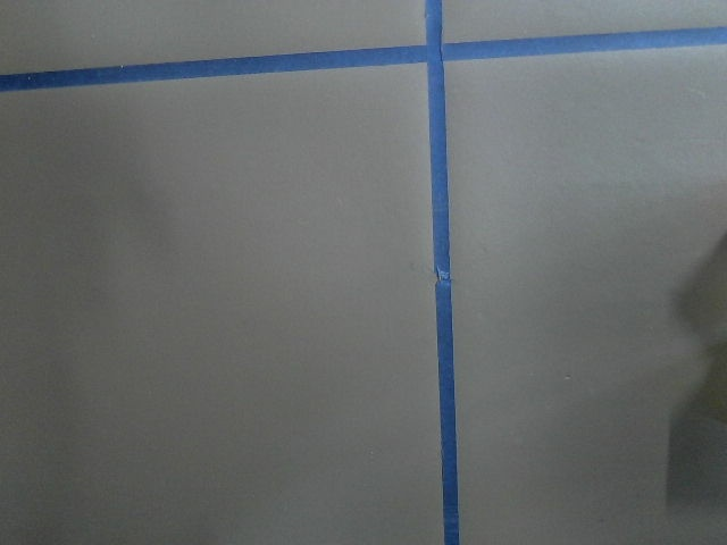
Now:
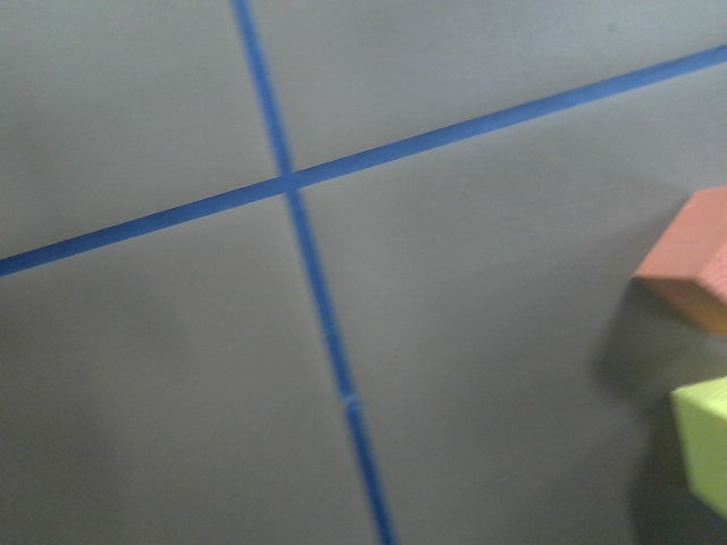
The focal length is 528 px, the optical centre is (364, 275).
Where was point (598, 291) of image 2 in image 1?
[700, 227]
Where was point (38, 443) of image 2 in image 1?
[141, 252]
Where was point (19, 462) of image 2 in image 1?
[120, 267]
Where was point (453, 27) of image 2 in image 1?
out of view
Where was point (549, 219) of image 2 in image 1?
[674, 147]
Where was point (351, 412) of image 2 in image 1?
[443, 288]
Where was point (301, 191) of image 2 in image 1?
[445, 64]
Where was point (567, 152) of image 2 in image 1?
[709, 86]
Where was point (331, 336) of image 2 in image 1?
[439, 213]
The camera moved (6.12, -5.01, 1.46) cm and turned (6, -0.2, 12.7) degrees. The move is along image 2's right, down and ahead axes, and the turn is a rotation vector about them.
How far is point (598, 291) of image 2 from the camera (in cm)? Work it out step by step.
Match in image 1: (700, 227)
Lens distortion: small
Corrected for the turn = (700, 227) rotated by (-6, 0.2, -12.7) degrees = (686, 210)
Shift in x = 686 - 598 = 88 px
Pixels from centre = 686 - 364 = 322 px
Depth = (focal length × move right - pixels from centre × move ahead) / shift = (528 × 6.12 - 322 × 1.46) / 88 = (3231.36 - 470.12) / 88 = 2761.24 / 88 = 31.4 cm
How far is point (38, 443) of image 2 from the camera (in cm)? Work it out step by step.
Match in image 1: (141, 252)
Lens distortion: small
Corrected for the turn = (141, 252) rotated by (-6, 0.2, -12.7) degrees = (148, 357)
Shift in x = 148 - 38 = 110 px
Pixels from centre = 148 - 364 = -216 px
Depth = (focal length × move right - pixels from centre × move ahead) / shift = (528 × 6.12 - (-216) × 1.46) / 110 = (3231.36 - (-315.36)) / 110 = 3546.72 / 110 = 32.2 cm
